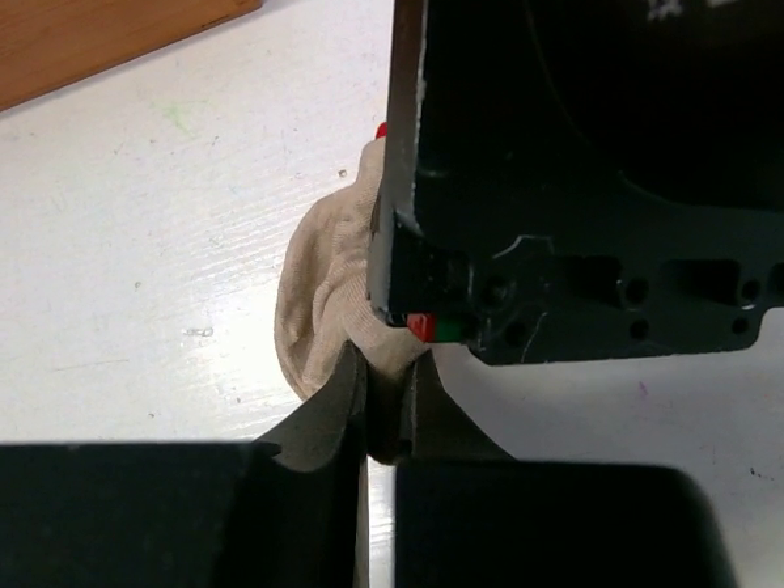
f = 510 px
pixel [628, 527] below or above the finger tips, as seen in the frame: below
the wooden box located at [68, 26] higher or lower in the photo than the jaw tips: higher
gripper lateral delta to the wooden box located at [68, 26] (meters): 0.118 to the left
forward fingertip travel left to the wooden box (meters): 0.102
